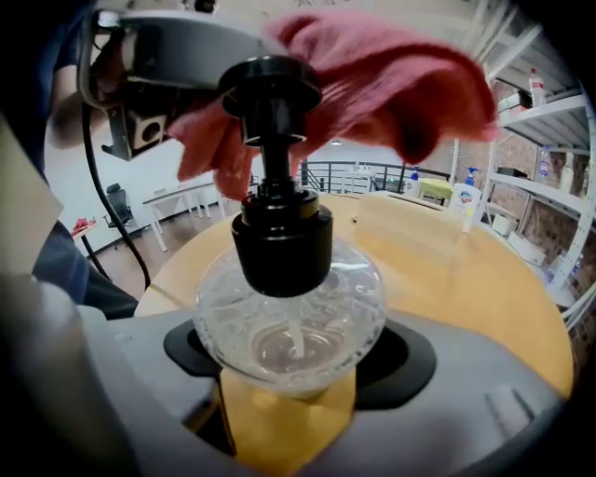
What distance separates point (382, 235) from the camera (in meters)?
0.277

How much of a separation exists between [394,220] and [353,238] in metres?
0.096

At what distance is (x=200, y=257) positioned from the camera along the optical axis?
0.247 meters

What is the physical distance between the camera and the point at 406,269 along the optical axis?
0.618ft

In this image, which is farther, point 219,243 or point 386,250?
point 219,243

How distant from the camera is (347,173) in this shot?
2543 millimetres

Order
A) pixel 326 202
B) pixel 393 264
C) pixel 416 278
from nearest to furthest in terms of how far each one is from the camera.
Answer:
pixel 416 278, pixel 393 264, pixel 326 202

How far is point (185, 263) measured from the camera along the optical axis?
0.757 feet

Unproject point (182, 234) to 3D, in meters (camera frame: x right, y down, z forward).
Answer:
(-2.003, 0.008, 2.113)

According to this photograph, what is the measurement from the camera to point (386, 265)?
20.4cm

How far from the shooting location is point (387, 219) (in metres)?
0.271

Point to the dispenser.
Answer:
(284, 307)

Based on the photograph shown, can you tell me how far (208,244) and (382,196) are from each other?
41.5cm

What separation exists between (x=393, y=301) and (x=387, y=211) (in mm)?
199

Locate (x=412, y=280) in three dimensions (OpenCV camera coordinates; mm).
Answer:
(171, 69, 166)

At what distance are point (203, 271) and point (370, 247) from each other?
30.7 centimetres

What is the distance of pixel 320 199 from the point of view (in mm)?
591

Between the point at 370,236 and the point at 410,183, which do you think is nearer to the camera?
the point at 370,236
